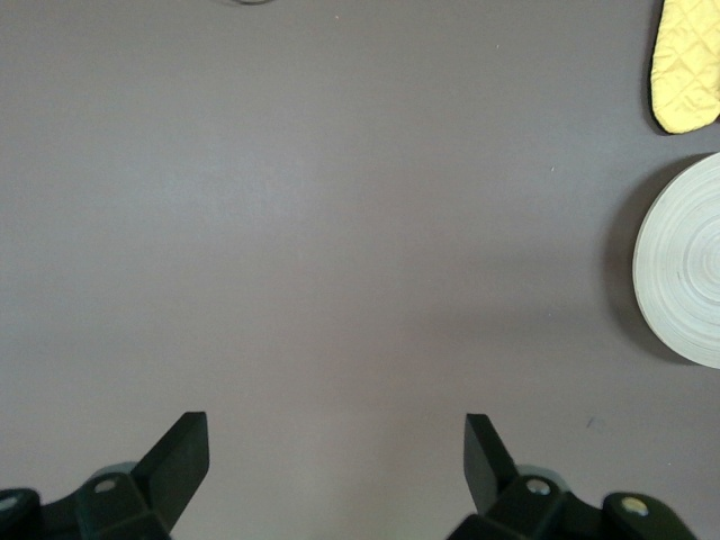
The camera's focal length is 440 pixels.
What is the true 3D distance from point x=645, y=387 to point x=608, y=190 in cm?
About 29.5 centimeters apart.
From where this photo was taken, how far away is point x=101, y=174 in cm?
I'd say 61.4 centimeters.
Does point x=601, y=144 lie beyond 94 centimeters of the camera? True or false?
False
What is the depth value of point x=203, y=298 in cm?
63.4 centimeters.
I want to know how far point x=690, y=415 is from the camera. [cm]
64.0 centimeters.
